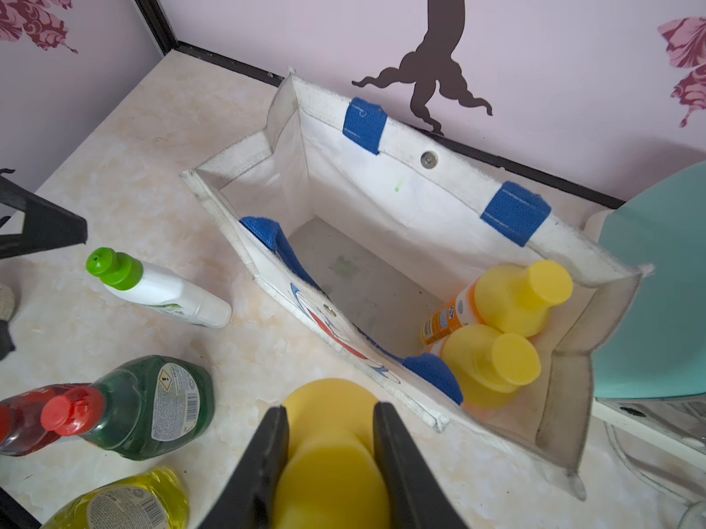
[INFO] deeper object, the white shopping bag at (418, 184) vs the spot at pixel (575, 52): the spot at pixel (575, 52)
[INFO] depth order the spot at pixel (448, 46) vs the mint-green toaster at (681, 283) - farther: the spot at pixel (448, 46)
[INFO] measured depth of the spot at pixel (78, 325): 410 mm
